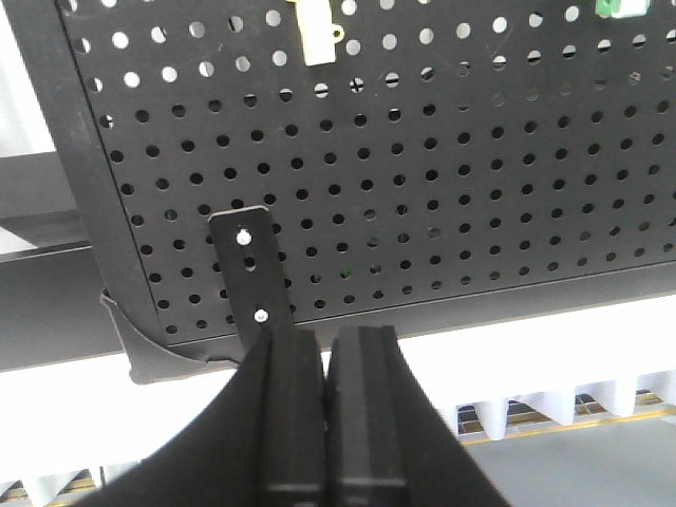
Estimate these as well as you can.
Query: What depth would a depth sensor at the camera report for the spot at pixel 292,489?
Options: 0.010 m | 0.036 m | 0.067 m | 0.019 m
Result: 0.067 m
Query: Which of the spot at pixel 300,251 and the spot at pixel 471,462 is at the front, depth-wise?
Options: the spot at pixel 471,462 | the spot at pixel 300,251
Result: the spot at pixel 471,462
Query: Straight-line distance, the spot at pixel 227,475 to the spot at pixel 292,489?
Result: 0.008 m
Query: Next: the spot at pixel 227,475 or the spot at pixel 282,295, which is closer to the camera?
Options: the spot at pixel 227,475 | the spot at pixel 282,295
Result: the spot at pixel 227,475
Query: Determine whether the spot at pixel 484,367 is positioned at a distance of less than 0.13 m from the camera.
Options: No | Yes
Result: No
Query: Estimate the real-world distance between the spot at pixel 104,299 and the spot at pixel 484,367.
Options: 0.094 m | 0.202 m | 0.433 m
Result: 0.202 m
Query: How much distance lies between the spot at pixel 300,251 and the spot at pixel 471,462, point to point?
Options: 0.115 m | 0.187 m
Result: 0.187 m
Query: please estimate depth for the spot at pixel 104,299
Options: 0.264 m | 0.404 m
Result: 0.264 m
